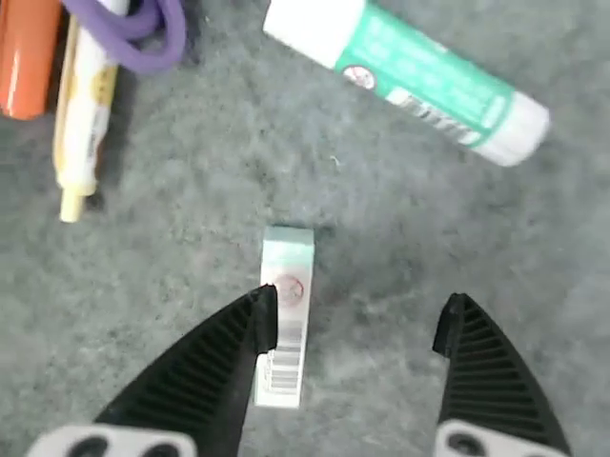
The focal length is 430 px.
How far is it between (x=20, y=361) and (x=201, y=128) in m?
0.11

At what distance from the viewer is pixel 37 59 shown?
0.390 feet

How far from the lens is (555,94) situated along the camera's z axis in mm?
140

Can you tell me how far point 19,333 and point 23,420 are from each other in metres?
0.04

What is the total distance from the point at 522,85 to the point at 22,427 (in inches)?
8.43

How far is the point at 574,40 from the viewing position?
0.445ft

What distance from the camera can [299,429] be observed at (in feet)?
0.55

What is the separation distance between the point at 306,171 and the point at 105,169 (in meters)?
0.06

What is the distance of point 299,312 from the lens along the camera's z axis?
0.446ft

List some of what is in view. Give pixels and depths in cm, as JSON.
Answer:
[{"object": "small white eraser", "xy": [286, 314], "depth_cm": 13.6}]

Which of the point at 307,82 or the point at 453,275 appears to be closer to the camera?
the point at 307,82

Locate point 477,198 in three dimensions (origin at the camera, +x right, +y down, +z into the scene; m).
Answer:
(0.056, -0.010, 0.147)

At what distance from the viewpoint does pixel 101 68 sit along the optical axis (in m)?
0.12

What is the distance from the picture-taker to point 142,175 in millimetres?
137

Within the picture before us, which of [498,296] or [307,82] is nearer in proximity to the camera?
[307,82]

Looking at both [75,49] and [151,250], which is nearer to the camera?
[75,49]

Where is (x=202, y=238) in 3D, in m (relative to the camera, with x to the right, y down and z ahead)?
(-0.037, 0.003, 0.144)

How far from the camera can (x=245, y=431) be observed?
0.548ft
